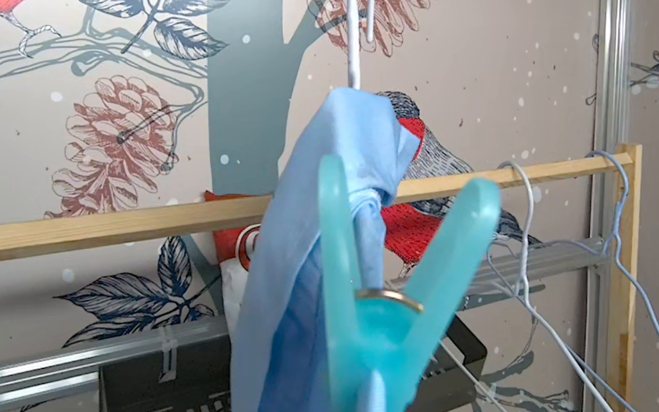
(1) How much depth separates the surface at column 410, row 373 from the surface at column 625, row 380?
Solution: 464 millimeters
(2) How much depth separates the surface at column 152, row 1 from the surface at column 655, row 45?
Solution: 250 millimeters
(3) How much depth separates the surface at column 38, row 128 from the surface at column 509, row 320?
Solution: 375 millimeters
